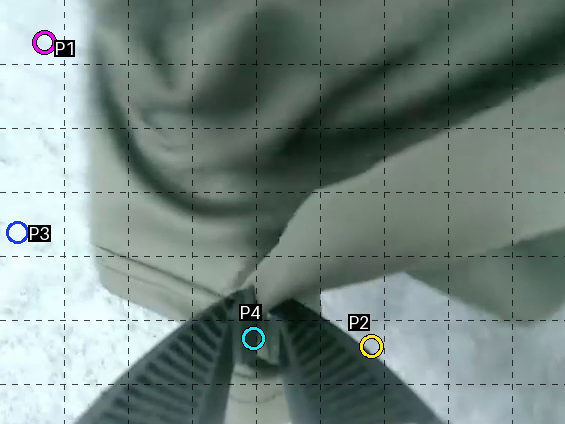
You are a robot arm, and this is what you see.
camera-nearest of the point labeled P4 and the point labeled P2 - the point labeled P4
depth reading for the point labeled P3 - 217 mm
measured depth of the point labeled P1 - 199 mm
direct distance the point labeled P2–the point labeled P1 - 189 mm
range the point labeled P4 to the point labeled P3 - 152 mm
